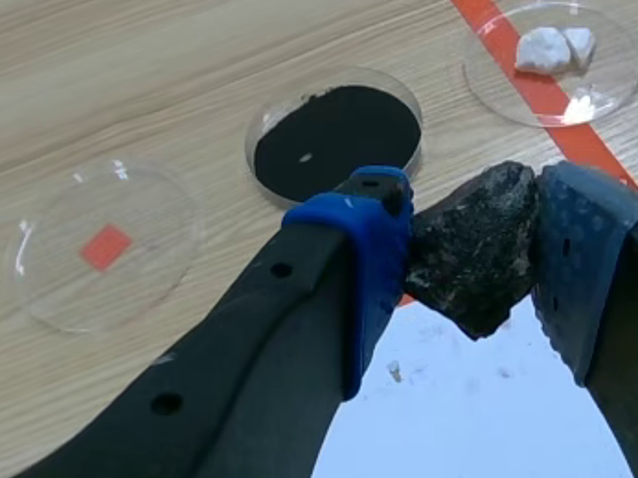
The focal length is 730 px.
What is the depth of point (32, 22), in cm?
44.6
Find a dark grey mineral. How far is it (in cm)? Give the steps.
Location: (471, 271)
Edges: (412, 245), (530, 252)
Span in the image = √((530 - 412)² + (252 - 245)²) = 118 px
Physical span ≈ 2.1 cm
Distance = focal length · physical span / span in the image = 730 · 2.1 / 118 = 13.0 cm
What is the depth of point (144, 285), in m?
0.322
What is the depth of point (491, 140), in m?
0.346
